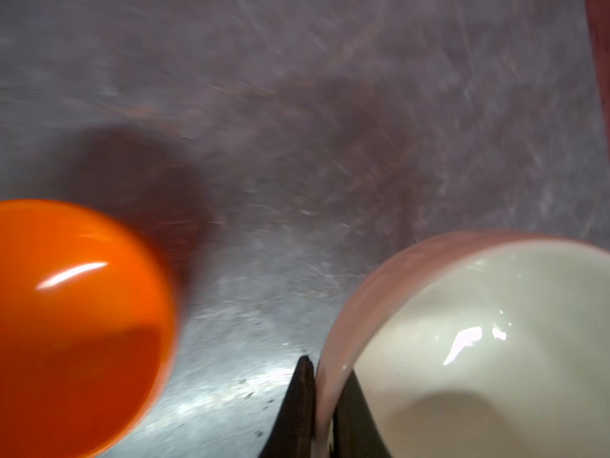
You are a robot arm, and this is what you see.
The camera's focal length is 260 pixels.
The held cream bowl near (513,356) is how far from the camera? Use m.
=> Close to 0.117 metres.
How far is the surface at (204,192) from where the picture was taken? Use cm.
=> Depth: 17.6 centimetres.
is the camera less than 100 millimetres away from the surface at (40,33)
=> no
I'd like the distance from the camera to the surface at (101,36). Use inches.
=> It's roughly 6.6 inches from the lens.
